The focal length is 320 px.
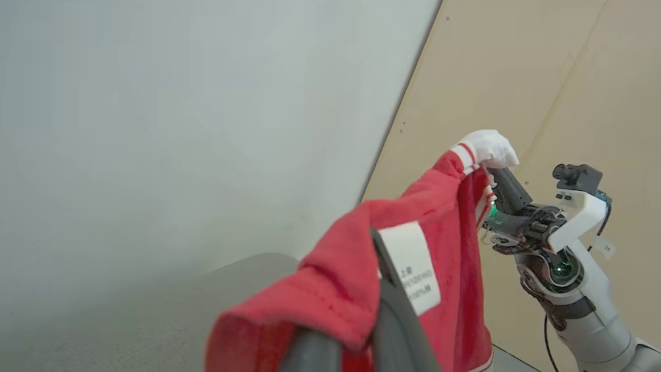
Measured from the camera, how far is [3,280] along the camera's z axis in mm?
504

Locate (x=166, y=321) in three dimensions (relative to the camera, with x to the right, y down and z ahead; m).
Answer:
(-0.258, 0.214, 0.512)

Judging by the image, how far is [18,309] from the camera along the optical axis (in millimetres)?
539

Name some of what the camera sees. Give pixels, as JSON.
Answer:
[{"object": "beige panel", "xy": [584, 58]}, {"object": "white cuff", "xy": [488, 148]}]

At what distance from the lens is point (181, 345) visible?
0.470 meters

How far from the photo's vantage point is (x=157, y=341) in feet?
1.531

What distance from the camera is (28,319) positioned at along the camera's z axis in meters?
0.561

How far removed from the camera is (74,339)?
0.435m

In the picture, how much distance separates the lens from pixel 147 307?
53.6 centimetres

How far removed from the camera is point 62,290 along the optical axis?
1.938 ft
